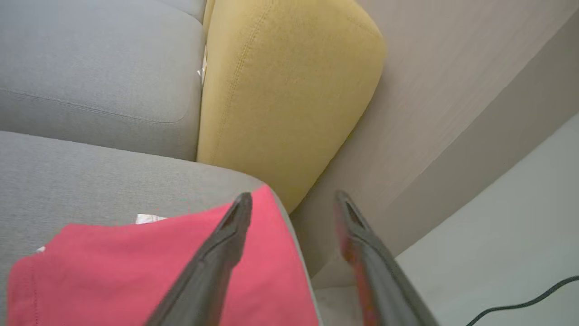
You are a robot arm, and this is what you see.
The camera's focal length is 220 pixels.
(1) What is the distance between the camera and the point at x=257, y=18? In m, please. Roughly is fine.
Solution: 0.34 m.
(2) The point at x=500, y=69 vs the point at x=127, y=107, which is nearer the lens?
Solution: The point at x=500, y=69.
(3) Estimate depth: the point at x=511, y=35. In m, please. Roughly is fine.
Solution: 0.26 m.
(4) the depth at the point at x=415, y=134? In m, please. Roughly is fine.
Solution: 0.38 m.
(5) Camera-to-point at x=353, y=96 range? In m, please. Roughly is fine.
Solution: 0.41 m.
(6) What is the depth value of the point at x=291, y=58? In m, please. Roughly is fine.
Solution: 0.35 m.
